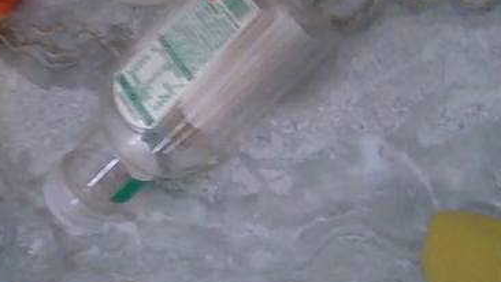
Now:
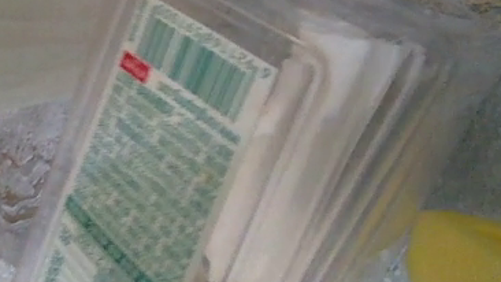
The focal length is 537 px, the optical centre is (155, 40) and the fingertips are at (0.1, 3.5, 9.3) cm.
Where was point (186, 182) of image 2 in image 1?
[215, 38]
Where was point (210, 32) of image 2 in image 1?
out of view
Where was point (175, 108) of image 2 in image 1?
[220, 13]
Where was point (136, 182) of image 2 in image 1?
[194, 34]
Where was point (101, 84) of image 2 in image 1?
out of view
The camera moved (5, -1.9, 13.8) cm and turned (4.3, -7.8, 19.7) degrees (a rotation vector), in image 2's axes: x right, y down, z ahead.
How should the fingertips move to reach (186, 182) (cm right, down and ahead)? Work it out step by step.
Match in image 1: (215, 38)
Lens distortion: small
Without the rotation = (215, 38) rotated by (-4.3, 7.8, -19.7) degrees = (292, 45)
Disparity in y = 45 - 182 = -137 px
Pixels from centre = 45 - 40 = 5 px
Depth = (focal length * move down - pixels from centre * move ahead) / disparity = (537 * (-1.9) - 5 * 13.8) / (-137) = (-1020.3 - 69) / (-137) = -1089.3 / (-137) = 8.0 cm
Right of the camera = (x - centre x) * depth / focal length = (186 - 155) * 8.0 / 537 = 0.5 cm
Down from the camera = (y - centre y) * depth / focal length = (182 - 40) * 8.0 / 537 = 2.1 cm
Offset = (right, down, depth) - fingertips = (0.5, 2.1, 8.0) - (0.1, 3.5, 9.3) = (0.4, -1.4, -1.3) cm
Between the fingers? no
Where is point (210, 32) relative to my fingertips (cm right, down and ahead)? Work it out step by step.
Match in image 1: out of view, so can't triangulate
Depth by eye ~ 7.4 cm
Right of the camera = (x - centre x) * depth / focal length = (210 - 155) * 7.4 / 537 = 0.8 cm
Down from the camera = (y - centre y) * depth / focal length = (32 - 40) * 7.4 / 537 = -0.1 cm
Offset = (right, down, depth) - fingertips = (0.8, -0.1, 7.4) - (0.1, 3.5, 9.3) = (0.7, -3.6, -1.9) cm
Between the fingers? no
